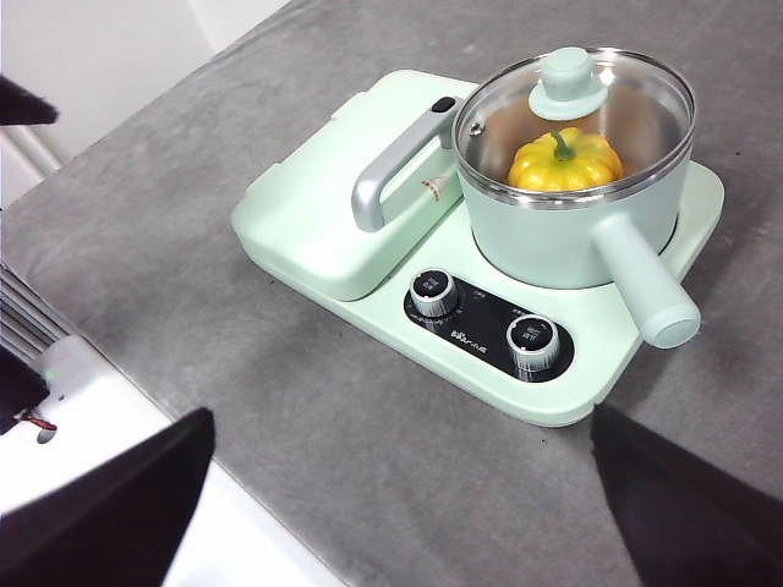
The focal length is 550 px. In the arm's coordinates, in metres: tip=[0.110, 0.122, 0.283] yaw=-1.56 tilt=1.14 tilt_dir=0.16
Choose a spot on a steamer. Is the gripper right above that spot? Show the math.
Steamer: at (557, 225)
Where the gripper would land: below the picture
Offset right in the picture ≈ 0.059 m
Offset up in the picture ≈ 0.204 m
Picture right, in the arm's axes = (cos(yaw), sin(yaw)) = (cos(-1.56), sin(-1.56)) = (0.011, -1.000)
Picture up, in the arm's axes = (-sin(yaw), cos(yaw)) = (1.000, 0.011)
Move = offset right × picture right + offset up × picture up = 0.059 × (0.011, -1.000) + 0.204 × (1.000, 0.011) = (0.205, -0.057) m
Target = tip + move = (0.110, 0.122) + (0.205, -0.057) = (0.315, 0.065) m
Length of the move = √(0.205² + (-0.057)²) = 0.213 m
Lined up (within 0.02 m)? 0.213 ≥ 0.02, so no
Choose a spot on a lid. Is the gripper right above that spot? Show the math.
Lid: at (564, 84)
Where the gripper would land: below the picture
Offset right in the picture ≈ 0.078 m
Offset up in the picture ≈ 0.256 m
Picture right, in the arm's axes = (cos(yaw), sin(yaw)) = (cos(-1.56), sin(-1.56)) = (0.011, -1.000)
Picture up, in the arm's axes = (-sin(yaw), cos(yaw)) = (1.000, 0.011)
Move = offset right × picture right + offset up × picture up = 0.078 × (0.011, -1.000) + 0.256 × (1.000, 0.011) = (0.257, -0.075) m
Target = tip + move = (0.110, 0.122) + (0.257, -0.075) = (0.367, 0.047) m
Length of the move = √(0.257² + (-0.075)²) = 0.268 m
Lined up (within 0.02 m)? 0.268 ≥ 0.02, so no
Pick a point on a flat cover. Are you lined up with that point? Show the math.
Flat cover: at (324, 215)
Where the gripper would land: below the picture
Offset right in the picture ≈ -0.116 m
Offset up in the picture ≈ 0.296 m
Picture right, in the arm's axes = (cos(yaw), sin(yaw)) = (cos(-1.56), sin(-1.56)) = (0.011, -1.000)
Picture up, in the arm's axes = (-sin(yaw), cos(yaw)) = (1.000, 0.011)
Move = offset right × picture right + offset up × picture up = -0.116 × (0.011, -1.000) + 0.296 × (1.000, 0.011) = (0.295, 0.119) m
Target = tip + move = (0.110, 0.122) + (0.295, 0.119) = (0.405, 0.241) m
Length of the move = √(0.295² + 0.119²) = 0.318 m
Lined up (within 0.02 m)? 0.318 ≥ 0.02, so no
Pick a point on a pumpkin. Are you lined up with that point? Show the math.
Pumpkin: at (564, 159)
Where the gripper would land: below the picture
Offset right in the picture ≈ 0.077 m
Offset up in the picture ≈ 0.283 m
Picture right, in the arm's axes = (cos(yaw), sin(yaw)) = (cos(-1.56), sin(-1.56)) = (0.011, -1.000)
Picture up, in the arm's axes = (-sin(yaw), cos(yaw)) = (1.000, 0.011)
Move = offset right × picture right + offset up × picture up = 0.077 × (0.011, -1.000) + 0.283 × (1.000, 0.011) = (0.284, -0.074) m
Target = tip + move = (0.110, 0.122) + (0.284, -0.074) = (0.394, 0.048) m
Length of the move = √(0.284² + (-0.074)²) = 0.293 m
Lined up (within 0.02 m)? 0.293 ≥ 0.02, so no
